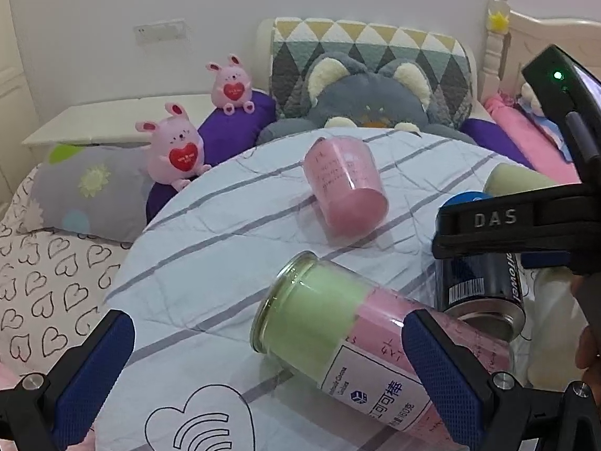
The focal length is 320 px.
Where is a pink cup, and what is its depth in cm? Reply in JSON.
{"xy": [344, 184], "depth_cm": 24.3}
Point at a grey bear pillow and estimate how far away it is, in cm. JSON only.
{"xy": [368, 94], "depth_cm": 79.0}
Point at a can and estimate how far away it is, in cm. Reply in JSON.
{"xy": [481, 289], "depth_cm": 15.2}
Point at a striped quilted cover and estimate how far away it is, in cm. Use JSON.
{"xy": [221, 273], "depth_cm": 24.0}
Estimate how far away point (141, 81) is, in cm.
125.5
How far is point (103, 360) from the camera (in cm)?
8.3
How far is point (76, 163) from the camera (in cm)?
93.5
